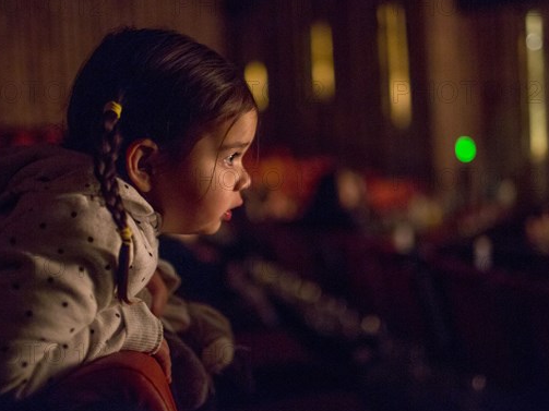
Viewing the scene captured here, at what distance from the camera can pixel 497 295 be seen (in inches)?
85.0

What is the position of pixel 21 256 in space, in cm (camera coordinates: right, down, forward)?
(-27, 5, 71)

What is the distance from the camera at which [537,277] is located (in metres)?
2.13

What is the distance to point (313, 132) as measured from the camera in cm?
752

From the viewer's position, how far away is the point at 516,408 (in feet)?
7.89

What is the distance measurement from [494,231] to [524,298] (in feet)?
9.87

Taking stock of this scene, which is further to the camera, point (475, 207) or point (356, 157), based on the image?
point (356, 157)

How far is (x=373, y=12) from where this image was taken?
6829mm

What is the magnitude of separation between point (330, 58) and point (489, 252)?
517 cm

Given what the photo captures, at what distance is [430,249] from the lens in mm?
2534

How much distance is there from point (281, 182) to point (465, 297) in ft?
14.9

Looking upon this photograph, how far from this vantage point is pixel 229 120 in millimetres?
894

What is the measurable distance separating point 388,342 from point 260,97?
482cm

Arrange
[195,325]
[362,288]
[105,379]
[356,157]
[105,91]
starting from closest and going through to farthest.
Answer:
[105,379] < [105,91] < [195,325] < [362,288] < [356,157]

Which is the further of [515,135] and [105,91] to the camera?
[515,135]

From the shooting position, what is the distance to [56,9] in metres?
6.46

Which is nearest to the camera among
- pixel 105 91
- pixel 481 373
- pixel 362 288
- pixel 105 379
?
pixel 105 379

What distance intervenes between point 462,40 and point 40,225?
632 cm

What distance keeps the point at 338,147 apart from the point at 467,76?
5.19ft

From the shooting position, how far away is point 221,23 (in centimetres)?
787

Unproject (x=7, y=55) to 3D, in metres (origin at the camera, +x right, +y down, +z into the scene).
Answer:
(-2.50, -1.41, 6.29)

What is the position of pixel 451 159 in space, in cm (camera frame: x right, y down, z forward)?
(172, -45, 652)

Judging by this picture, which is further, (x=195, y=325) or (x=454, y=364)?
(x=454, y=364)
